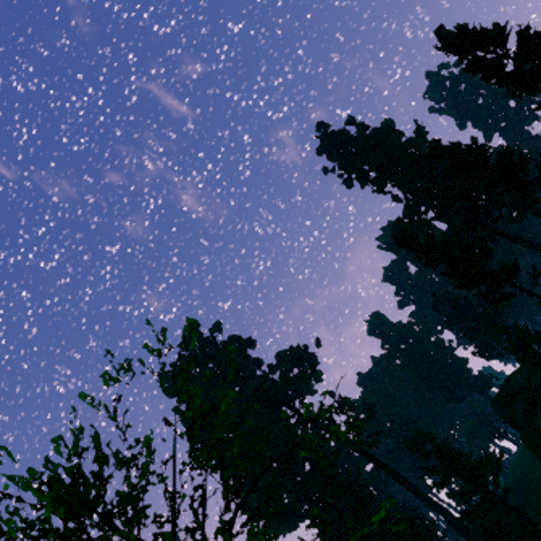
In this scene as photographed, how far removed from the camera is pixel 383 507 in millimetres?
14261

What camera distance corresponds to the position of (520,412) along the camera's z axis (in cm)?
3915

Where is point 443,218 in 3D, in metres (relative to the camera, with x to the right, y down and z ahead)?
(21.13, -5.89, 64.35)

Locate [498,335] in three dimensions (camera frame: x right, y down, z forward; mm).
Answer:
(24704, 7244, 55327)

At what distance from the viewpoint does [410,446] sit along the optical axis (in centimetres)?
6027

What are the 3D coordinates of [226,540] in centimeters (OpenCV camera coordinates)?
(-86, 534, 957)

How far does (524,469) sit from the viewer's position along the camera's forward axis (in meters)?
65.6

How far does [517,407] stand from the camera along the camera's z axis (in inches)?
1560

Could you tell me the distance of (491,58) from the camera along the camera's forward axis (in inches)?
1542

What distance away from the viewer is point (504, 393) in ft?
138

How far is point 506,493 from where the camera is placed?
205ft

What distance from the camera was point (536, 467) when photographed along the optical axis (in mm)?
61006
